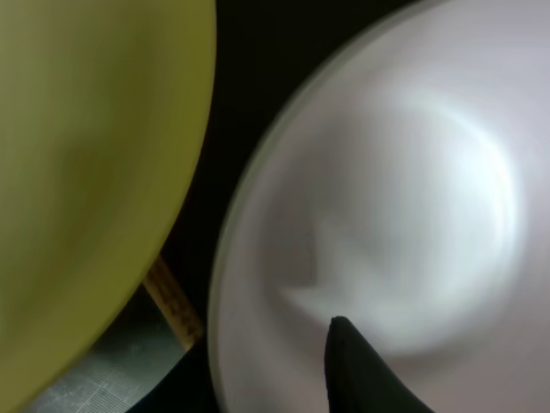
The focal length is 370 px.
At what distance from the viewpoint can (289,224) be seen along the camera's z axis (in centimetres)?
10.5

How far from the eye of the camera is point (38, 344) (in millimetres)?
79

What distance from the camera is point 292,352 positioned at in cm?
10.6

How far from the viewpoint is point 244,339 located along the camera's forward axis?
3.75 inches

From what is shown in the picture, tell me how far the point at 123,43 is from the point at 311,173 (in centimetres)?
5.7

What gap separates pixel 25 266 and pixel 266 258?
0.193 ft

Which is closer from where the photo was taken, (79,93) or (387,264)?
(79,93)

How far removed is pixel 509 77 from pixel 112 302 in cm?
11.1

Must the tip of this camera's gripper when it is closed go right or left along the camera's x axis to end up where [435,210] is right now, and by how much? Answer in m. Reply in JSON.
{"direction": "right", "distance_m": 0.050}

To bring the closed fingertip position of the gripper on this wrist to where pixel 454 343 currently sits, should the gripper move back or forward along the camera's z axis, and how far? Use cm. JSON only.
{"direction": "forward", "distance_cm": 2.5}

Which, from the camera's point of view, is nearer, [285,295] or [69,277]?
[69,277]

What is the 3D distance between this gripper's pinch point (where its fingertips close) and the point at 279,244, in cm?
2.5

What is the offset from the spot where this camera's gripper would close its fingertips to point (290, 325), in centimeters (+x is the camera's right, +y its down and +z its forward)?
(0.5, 0.0, 1.2)

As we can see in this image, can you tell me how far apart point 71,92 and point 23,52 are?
0.013 meters

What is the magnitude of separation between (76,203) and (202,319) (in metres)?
0.045

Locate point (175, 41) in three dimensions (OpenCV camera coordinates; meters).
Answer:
(-0.022, -0.036, 0.081)

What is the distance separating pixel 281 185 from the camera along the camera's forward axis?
10.2 cm

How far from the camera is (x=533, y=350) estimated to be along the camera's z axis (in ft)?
0.367

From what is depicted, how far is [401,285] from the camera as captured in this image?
4.60 inches

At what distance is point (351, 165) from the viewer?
0.107 metres

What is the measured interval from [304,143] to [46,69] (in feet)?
0.212

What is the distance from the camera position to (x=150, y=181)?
8.4 centimetres

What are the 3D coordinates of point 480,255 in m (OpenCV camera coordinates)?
(0.066, 0.016, 0.118)

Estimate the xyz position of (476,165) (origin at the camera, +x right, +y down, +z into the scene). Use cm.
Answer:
(6.1, -1.2, 11.1)

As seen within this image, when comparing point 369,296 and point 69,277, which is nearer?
point 69,277
